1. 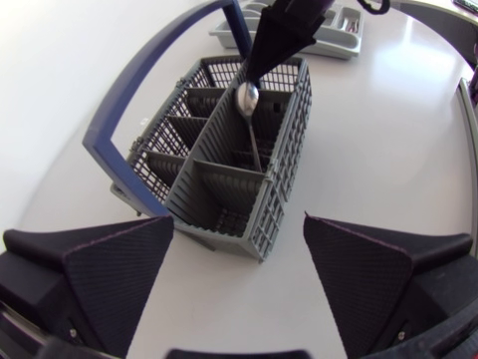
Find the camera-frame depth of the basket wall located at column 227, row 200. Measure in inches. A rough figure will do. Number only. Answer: 10
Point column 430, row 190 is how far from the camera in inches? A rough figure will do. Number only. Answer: 9
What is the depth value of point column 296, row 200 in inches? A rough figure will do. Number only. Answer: 11
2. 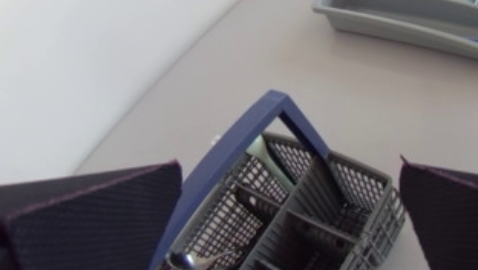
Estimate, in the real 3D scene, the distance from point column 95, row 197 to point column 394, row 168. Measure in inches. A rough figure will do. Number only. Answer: 15
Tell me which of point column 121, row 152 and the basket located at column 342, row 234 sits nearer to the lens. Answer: basket located at column 342, row 234
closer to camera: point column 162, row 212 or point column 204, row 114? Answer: point column 162, row 212
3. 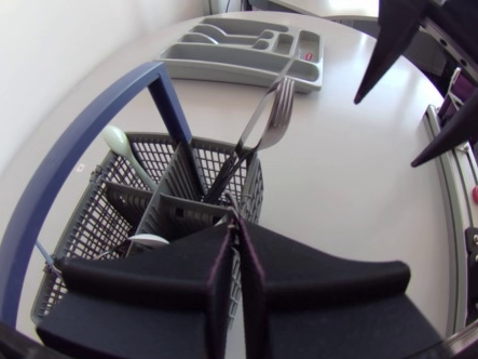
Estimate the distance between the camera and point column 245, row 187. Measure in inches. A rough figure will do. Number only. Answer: 8
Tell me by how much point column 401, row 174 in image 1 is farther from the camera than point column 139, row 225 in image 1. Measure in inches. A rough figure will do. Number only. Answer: 7
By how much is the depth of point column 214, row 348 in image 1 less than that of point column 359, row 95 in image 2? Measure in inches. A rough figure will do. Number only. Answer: 10
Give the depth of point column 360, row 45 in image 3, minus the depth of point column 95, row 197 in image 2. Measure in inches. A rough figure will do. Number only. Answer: 20
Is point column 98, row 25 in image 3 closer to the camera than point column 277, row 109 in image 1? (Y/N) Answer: N
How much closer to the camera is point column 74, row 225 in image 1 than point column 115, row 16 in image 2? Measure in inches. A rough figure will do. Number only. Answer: 12
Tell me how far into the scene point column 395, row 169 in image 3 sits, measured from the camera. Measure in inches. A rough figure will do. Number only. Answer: 13
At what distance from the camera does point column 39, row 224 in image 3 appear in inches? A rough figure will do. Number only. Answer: 3
